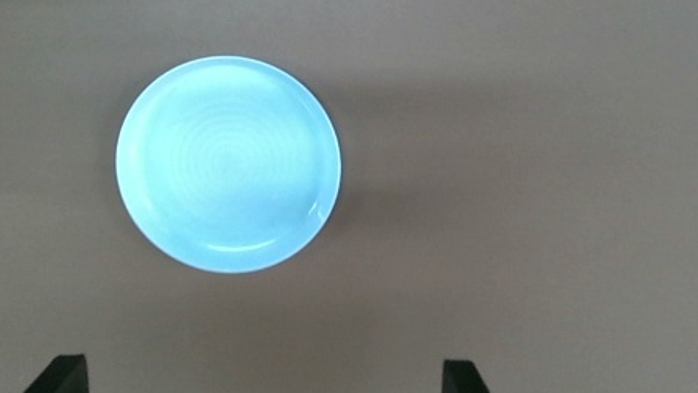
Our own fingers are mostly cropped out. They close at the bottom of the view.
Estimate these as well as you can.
Does the extended centerline of the gripper come within 1.2 inches of the plate located at (229, 156)? Reply YES or NO.
NO
Along the approach direction, how far must the gripper still advance to reach the plate located at (229, 156)? A rough figure will do.
14 inches
